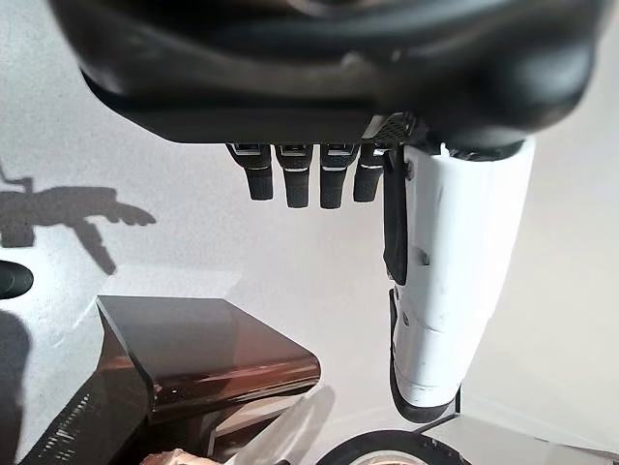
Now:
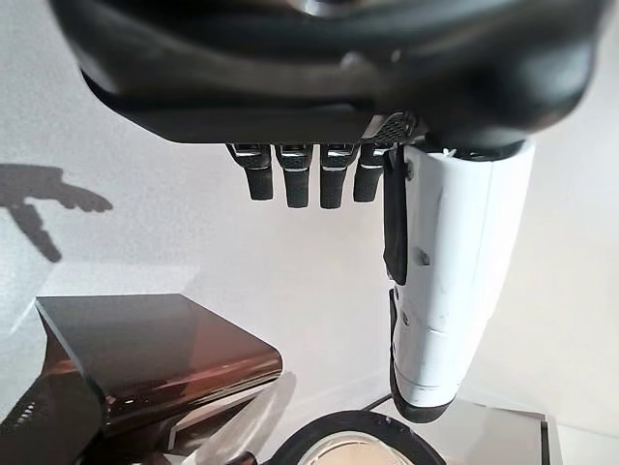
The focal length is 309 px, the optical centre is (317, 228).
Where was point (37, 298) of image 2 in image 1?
[98, 296]
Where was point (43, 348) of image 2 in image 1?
[100, 343]
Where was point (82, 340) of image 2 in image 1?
[135, 334]
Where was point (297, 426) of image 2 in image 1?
[335, 443]
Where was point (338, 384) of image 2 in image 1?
[379, 404]
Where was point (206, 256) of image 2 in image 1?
[248, 264]
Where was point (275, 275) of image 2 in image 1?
[314, 286]
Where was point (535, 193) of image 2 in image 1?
[598, 203]
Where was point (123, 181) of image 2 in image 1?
[176, 191]
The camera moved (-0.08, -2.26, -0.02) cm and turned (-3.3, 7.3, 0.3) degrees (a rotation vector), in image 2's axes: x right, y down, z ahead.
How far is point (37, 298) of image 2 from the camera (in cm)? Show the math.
Match in image 1: (98, 296)
Lens distortion: small
Corrected for the turn = (98, 296) rotated by (3.3, -7.3, -0.3) degrees = (36, 285)
Disparity in y = 285 - 298 = -13 px
Pixels from centre = 285 - 228 = 57 px
Depth = (focal length * move down - pixels from centre * move ahead) / disparity = (309 * (-2.26) - 57 * (-0.02)) / (-13) = (-698.34 - (-1.14)) / (-13) = -697.2 / (-13) = 53.6 cm
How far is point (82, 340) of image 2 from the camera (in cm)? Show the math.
Match in image 1: (135, 334)
Lens distortion: small
Corrected for the turn = (135, 334) rotated by (3.3, -7.3, -0.3) degrees = (82, 324)
Disparity in y = 324 - 340 = -16 px
Pixels from centre = 324 - 228 = 96 px
Depth = (focal length * move down - pixels from centre * move ahead) / disparity = (309 * (-2.26) - 96 * (-0.02)) / (-16) = (-698.34 - (-1.92)) / (-16) = -696.42 / (-16) = 43.5 cm
